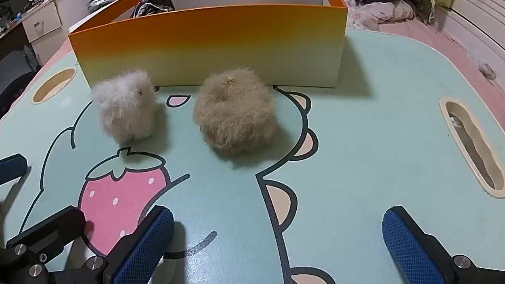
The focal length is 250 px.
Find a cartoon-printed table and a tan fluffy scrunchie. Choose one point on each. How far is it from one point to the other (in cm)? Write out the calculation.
Cartoon-printed table: pixel (379, 130), depth ~ 16.1 cm
Tan fluffy scrunchie: pixel (236, 116), depth ~ 12.9 cm
Offset in the image plane ~ 9.2 cm
Depth offset = 16.1 - 12.9 = 3.2 cm
Straight-line distance = sqrt(offset in the image plane**2 + depth offset**2) = sqrt(9.2**2 + 3.2**2) = 9.7 cm
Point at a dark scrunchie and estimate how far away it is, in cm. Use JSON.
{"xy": [155, 3], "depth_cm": 19.1}
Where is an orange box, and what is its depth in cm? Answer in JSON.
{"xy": [214, 49], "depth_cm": 16.9}
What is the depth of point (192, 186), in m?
0.129
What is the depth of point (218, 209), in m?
0.120
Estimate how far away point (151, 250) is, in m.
0.085
